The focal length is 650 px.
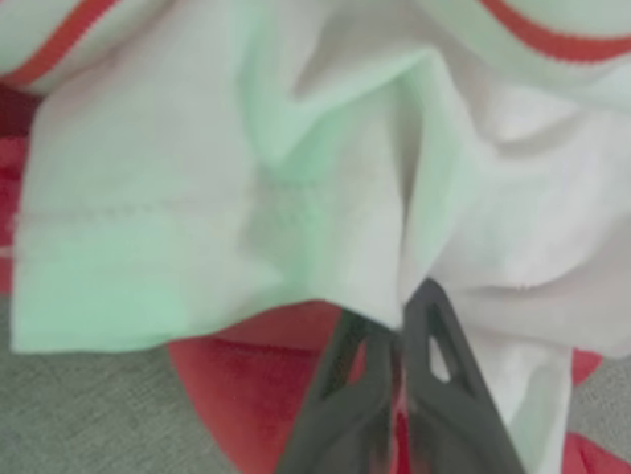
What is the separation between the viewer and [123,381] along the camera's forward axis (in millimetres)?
142

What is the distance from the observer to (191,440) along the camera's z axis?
14.9cm

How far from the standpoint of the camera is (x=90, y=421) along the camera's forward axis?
5.61 inches

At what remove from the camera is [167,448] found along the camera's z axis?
0.148m
